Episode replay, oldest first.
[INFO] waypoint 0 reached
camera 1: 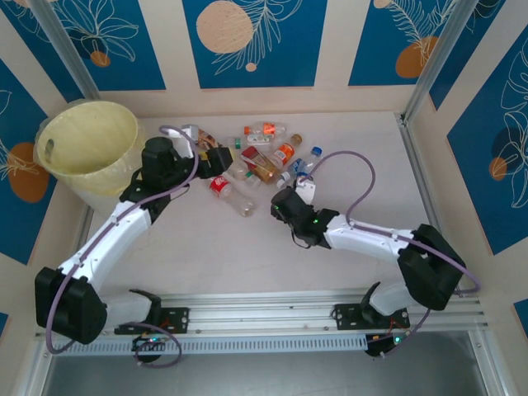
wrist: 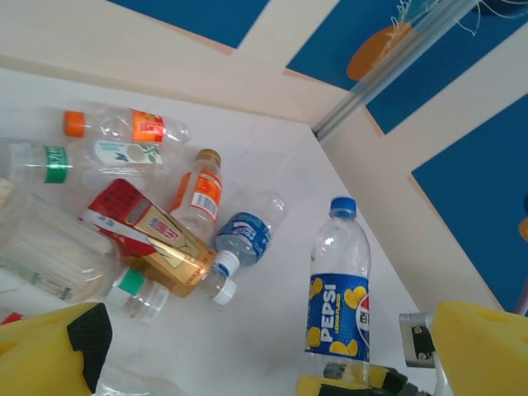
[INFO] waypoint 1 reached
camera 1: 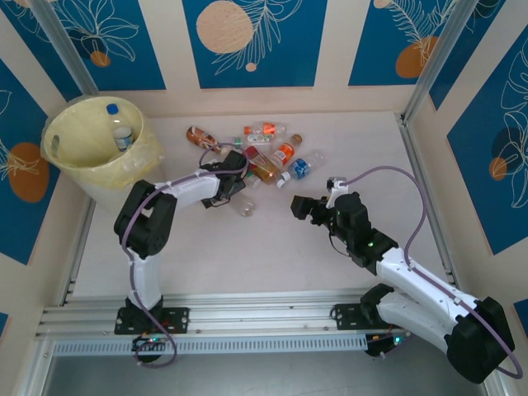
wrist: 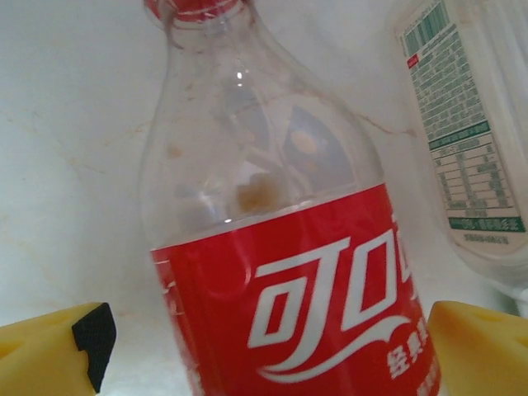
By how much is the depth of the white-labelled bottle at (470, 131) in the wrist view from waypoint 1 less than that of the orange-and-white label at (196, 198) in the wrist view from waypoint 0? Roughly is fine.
0.30 metres

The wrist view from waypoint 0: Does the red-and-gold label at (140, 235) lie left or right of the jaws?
left

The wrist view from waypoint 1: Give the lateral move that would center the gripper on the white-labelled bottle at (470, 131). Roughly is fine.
right 0.06 metres

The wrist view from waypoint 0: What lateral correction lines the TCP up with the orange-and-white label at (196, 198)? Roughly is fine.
left 0.09 metres

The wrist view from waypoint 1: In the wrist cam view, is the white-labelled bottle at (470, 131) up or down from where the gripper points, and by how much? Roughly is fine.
up 0.05 metres

